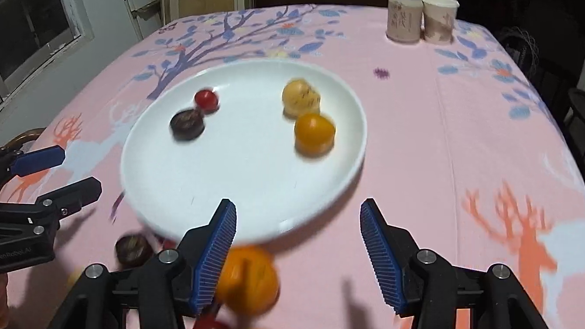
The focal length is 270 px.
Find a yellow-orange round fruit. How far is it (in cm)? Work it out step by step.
Position in the image: (315, 131)
Edges: (311, 156), (317, 114)
Size in the image = √((317 - 311)² + (156 - 114)²) = 42 px
Physical size ≈ 4.0 cm
Depth = focal length × physical size / size in the image = 270 × 4.0 / 42 = 25.7 cm
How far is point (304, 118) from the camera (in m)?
0.251
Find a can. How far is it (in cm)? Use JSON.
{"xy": [405, 7], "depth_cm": 39.8}
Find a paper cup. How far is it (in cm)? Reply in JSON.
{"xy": [439, 9], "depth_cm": 38.6}
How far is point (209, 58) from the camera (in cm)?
45.5
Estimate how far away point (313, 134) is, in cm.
24.6
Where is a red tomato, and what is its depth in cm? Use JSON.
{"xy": [206, 100], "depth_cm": 30.8}
